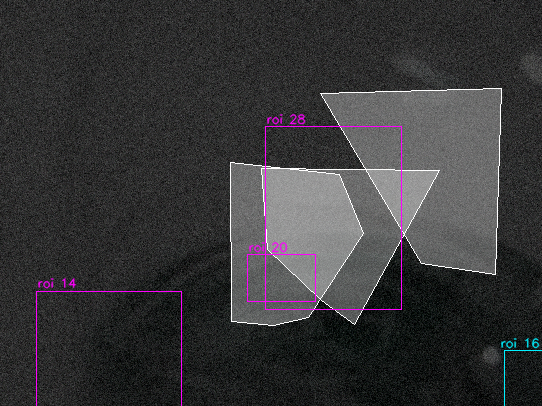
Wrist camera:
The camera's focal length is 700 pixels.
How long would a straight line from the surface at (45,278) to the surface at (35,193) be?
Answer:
roughly 63 mm
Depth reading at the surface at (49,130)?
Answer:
roughly 351 mm
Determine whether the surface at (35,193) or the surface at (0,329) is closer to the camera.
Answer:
the surface at (0,329)
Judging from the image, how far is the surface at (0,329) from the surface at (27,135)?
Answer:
roughly 149 mm
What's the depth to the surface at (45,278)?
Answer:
roughly 247 mm
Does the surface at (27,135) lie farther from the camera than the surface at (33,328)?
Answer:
yep
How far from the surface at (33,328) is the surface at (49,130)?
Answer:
roughly 152 mm
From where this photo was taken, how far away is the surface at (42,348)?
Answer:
roughly 214 mm
